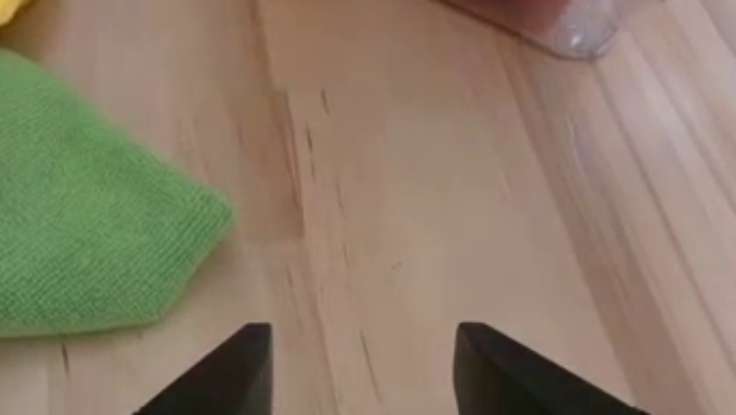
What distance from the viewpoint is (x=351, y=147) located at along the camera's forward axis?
29.2 cm

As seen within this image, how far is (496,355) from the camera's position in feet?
0.306

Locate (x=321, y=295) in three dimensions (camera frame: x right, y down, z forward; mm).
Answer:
(-17, 32, 252)

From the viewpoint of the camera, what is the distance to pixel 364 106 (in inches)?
12.06

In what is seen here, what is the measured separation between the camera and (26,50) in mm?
277

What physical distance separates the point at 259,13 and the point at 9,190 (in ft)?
0.498

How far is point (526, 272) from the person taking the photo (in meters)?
0.281

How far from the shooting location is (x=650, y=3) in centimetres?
39.7

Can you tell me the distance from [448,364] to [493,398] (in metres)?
0.164

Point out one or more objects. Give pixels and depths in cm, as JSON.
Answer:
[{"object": "tabletop", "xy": [487, 162], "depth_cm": 30.7}]

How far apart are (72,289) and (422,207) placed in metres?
0.139

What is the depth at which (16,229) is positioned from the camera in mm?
203

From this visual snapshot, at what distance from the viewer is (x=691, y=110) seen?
35.7 centimetres

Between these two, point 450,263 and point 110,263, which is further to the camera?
point 450,263

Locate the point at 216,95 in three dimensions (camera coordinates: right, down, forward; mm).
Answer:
(-64, -47, 290)

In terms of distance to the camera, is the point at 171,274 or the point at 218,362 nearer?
the point at 218,362

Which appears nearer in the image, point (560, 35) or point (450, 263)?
point (450, 263)

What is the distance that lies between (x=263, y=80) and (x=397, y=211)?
3.23 inches
